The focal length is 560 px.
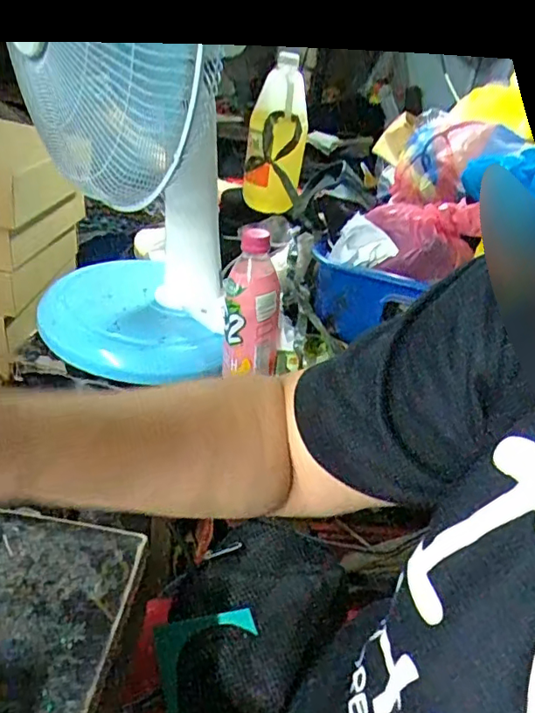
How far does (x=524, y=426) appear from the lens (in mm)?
223

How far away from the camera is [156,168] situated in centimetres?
57.5

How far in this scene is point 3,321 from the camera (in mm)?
838

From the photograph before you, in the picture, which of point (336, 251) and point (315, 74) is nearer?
point (336, 251)

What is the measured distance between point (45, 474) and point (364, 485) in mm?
171

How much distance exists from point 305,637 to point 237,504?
16.4 centimetres

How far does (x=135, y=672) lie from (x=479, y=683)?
27.1cm

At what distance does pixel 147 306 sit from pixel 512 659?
23.89 inches

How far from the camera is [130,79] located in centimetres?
44.8

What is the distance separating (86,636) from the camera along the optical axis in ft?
1.042

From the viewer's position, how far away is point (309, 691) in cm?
39.4

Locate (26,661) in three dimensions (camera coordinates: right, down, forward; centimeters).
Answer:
(-13.0, 16.4, 30.4)

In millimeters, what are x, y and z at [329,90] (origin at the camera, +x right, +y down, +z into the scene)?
(178, -770, 1630)

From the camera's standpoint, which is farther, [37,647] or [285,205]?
[285,205]

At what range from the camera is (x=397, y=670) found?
0.255 metres

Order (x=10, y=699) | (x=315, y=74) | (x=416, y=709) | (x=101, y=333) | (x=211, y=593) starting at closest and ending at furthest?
(x=416, y=709), (x=10, y=699), (x=211, y=593), (x=101, y=333), (x=315, y=74)

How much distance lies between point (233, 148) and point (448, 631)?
1.396m

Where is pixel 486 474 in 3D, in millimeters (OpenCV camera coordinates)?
(91, 49, 234)

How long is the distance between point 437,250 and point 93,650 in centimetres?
55.1

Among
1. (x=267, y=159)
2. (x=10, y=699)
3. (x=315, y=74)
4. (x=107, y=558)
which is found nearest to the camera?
(x=10, y=699)

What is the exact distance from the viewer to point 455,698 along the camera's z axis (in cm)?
22.6

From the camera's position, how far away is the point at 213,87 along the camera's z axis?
48.6 cm

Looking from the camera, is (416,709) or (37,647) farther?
(37,647)
